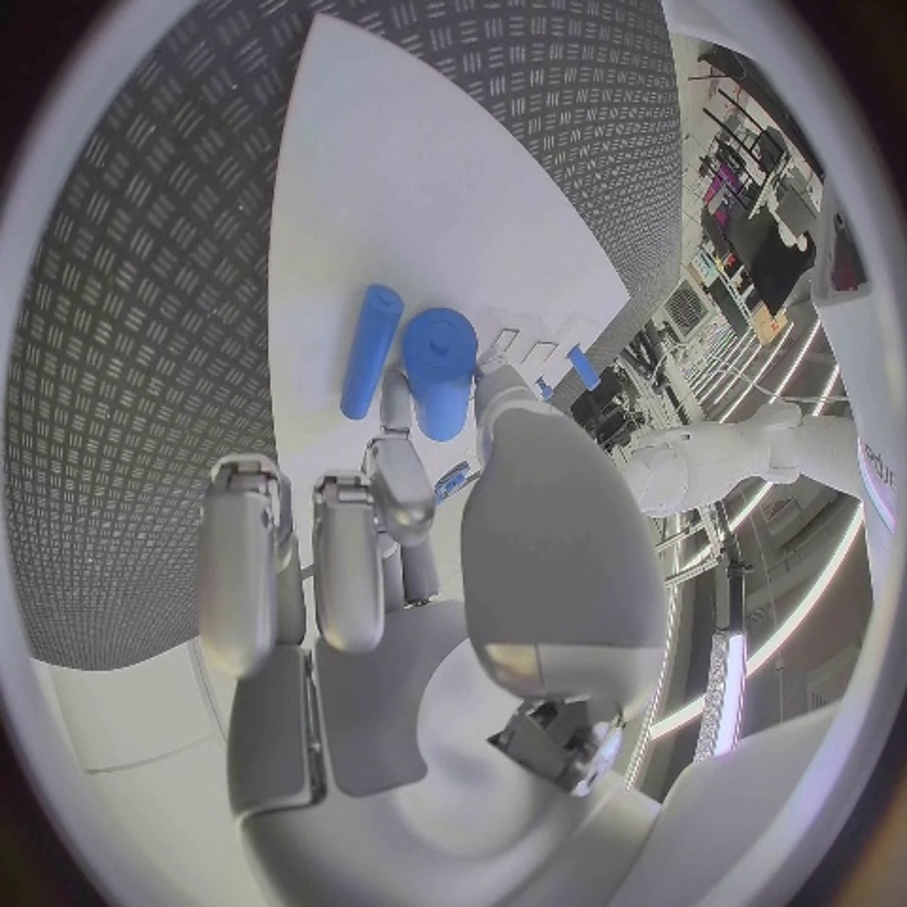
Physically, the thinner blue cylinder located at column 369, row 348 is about 5.4 cm in length.
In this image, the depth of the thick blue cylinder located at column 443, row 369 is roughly 11.1 cm.
